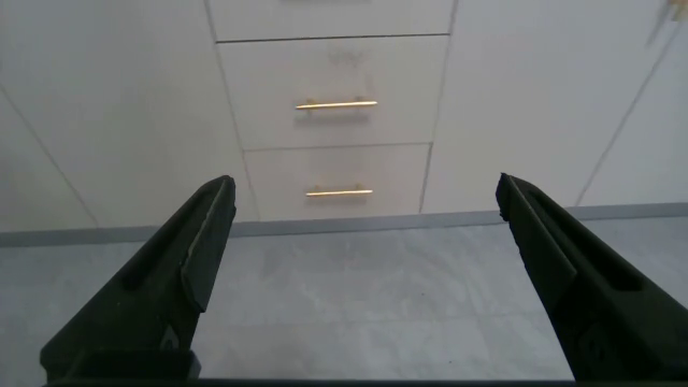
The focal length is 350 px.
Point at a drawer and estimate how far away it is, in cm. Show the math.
Position in the image: (383, 170)
Opposite edges: (253, 186), (422, 179)
Size in the image = √((422 − 253)² + (186 − 179)²) = 169 px
Real size ≈ 38.5 cm
Depth = focal length × real size / size in the image = 350 × 38.5 / 169 = 79.7 cm
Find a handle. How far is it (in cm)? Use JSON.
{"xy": [355, 192], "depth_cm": 78.6}
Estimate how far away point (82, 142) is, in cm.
70.2
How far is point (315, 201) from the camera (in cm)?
82.6
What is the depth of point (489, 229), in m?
0.96
